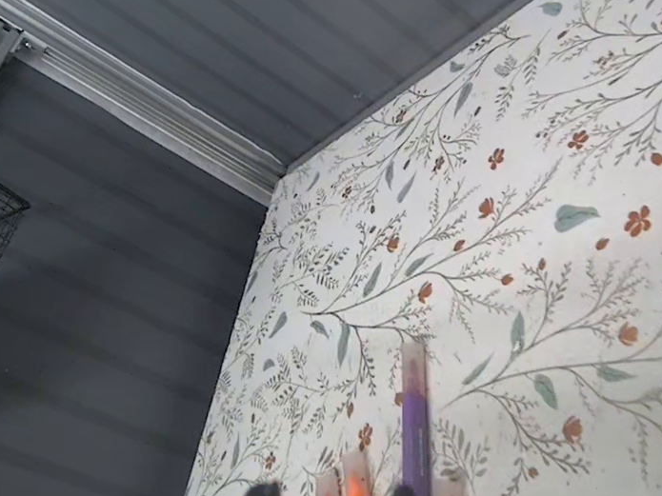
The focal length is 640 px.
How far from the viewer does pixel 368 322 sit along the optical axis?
53.1 cm

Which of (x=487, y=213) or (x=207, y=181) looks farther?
(x=207, y=181)

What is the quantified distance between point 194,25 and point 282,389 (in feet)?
1.25

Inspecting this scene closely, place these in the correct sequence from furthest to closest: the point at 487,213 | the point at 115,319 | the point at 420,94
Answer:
1. the point at 115,319
2. the point at 420,94
3. the point at 487,213

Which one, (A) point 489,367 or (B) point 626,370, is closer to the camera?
(B) point 626,370

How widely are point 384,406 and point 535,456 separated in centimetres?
13.9

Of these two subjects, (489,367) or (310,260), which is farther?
(310,260)

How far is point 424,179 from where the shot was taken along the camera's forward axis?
0.55m

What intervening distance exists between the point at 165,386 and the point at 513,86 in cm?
49.3

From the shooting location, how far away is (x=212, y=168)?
85.1cm

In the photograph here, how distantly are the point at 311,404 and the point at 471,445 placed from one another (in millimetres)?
192

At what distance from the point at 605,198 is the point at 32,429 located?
0.57 m

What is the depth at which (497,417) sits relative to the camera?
380mm

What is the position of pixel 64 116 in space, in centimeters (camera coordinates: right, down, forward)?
(-32.1, -15.0, 76.4)

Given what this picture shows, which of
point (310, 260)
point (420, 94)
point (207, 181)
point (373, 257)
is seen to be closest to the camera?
point (373, 257)

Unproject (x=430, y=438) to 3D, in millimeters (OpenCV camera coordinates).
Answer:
(63, 109, 418)

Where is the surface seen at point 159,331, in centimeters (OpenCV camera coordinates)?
(-19.8, 8.7, 76.3)

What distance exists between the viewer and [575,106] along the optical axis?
0.43m

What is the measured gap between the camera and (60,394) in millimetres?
687

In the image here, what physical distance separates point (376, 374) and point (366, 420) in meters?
0.03

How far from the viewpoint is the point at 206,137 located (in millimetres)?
841

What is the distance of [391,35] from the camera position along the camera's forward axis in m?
0.65

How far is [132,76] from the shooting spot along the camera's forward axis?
0.79 m
